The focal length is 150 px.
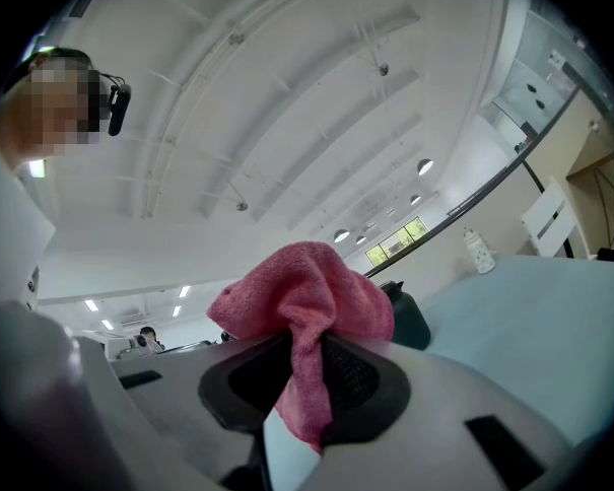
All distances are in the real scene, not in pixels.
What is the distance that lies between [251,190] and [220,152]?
114.2 cm

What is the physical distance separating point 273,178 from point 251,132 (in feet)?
4.238

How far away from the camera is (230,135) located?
1974mm

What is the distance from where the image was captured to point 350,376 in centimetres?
6.2

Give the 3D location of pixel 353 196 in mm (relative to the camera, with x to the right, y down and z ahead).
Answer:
(1717, -1828, 5393)

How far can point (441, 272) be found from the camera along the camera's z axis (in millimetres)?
574

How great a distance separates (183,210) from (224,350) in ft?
11.459

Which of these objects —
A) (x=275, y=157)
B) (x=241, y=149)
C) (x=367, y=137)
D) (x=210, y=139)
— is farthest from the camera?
(x=367, y=137)

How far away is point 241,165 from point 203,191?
0.813 meters

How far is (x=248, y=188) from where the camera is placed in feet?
10.196

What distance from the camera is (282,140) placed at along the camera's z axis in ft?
8.604

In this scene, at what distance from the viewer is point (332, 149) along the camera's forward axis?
131.68 inches

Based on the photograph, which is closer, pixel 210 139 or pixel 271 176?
pixel 210 139

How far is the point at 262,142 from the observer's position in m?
2.215

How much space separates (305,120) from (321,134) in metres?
0.556

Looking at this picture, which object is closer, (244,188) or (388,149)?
(244,188)

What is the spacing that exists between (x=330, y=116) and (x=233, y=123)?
1.882 metres

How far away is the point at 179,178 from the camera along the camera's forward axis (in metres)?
1.985

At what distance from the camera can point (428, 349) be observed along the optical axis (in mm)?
302

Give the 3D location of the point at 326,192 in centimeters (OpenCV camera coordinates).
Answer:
(59.3, -165.5, 459.2)

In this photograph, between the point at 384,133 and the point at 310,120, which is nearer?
the point at 310,120

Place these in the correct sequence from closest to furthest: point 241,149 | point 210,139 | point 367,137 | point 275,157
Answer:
point 210,139, point 241,149, point 275,157, point 367,137

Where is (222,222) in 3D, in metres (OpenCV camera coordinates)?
(-2.027, -0.560, 3.410)
